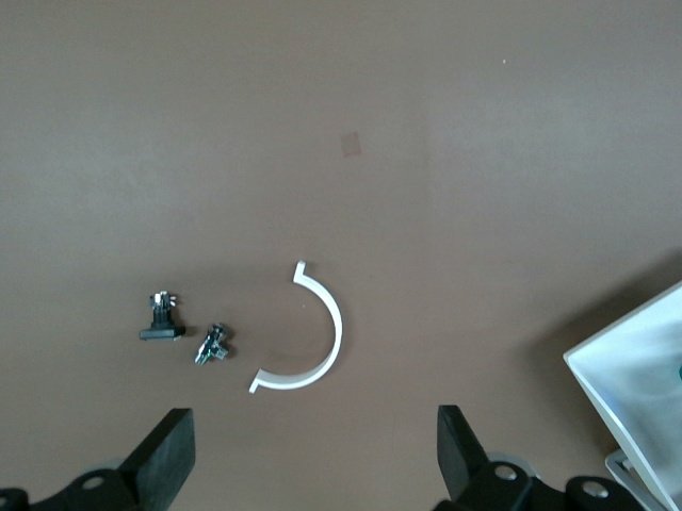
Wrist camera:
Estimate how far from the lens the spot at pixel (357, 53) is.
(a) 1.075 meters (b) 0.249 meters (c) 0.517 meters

c

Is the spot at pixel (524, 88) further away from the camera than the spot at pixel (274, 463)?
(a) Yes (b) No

b

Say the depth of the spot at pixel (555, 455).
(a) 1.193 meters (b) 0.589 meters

b

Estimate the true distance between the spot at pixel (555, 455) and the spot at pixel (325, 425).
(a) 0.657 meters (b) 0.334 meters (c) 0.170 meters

b

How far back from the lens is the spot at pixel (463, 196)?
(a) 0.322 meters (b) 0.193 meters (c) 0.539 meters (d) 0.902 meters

c

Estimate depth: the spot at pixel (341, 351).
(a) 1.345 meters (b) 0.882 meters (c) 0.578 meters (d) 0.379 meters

c

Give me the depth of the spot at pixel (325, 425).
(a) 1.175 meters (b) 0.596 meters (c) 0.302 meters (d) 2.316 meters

b

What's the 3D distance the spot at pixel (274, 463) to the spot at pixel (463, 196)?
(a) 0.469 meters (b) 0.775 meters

a

